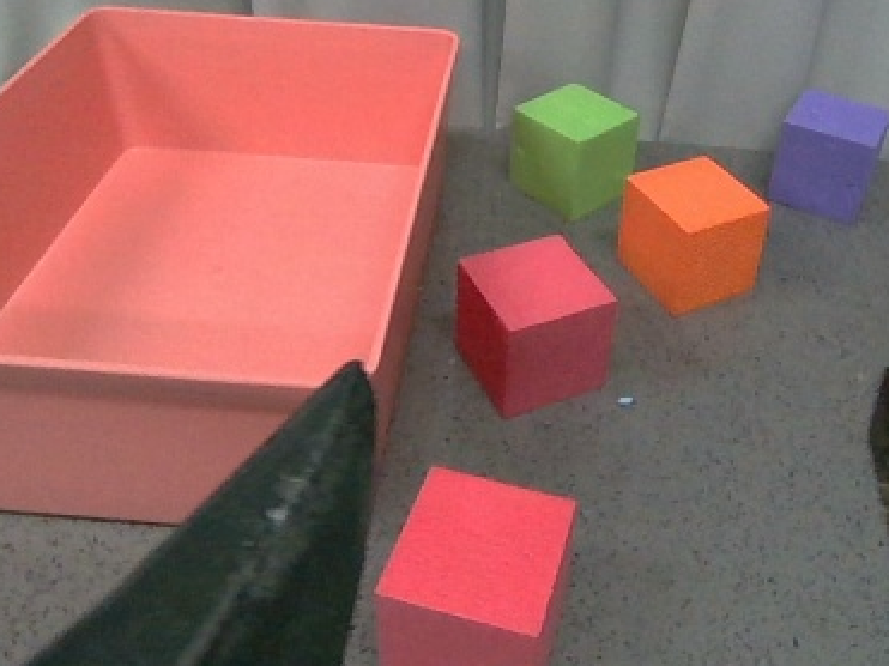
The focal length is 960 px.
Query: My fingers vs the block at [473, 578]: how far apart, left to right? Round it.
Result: 1 inch left
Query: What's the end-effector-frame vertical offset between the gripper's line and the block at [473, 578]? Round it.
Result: 8 inches down
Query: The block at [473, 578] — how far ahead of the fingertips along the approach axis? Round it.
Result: 6 inches
